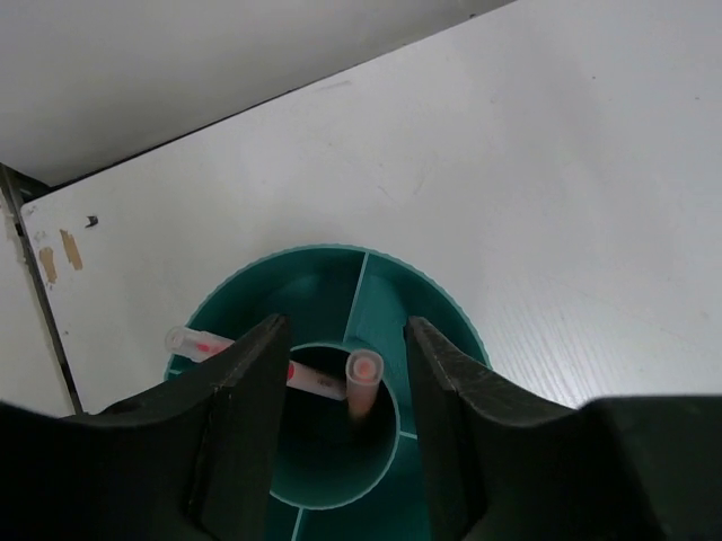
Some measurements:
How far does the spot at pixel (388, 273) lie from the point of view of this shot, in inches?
8.2 in
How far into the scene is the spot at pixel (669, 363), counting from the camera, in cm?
27.5 cm
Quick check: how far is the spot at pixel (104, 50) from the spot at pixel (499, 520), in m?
0.317 m
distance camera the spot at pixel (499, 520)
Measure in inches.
2.4 in
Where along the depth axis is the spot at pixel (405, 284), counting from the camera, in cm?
20.8 cm
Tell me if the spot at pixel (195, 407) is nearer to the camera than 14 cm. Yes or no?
yes
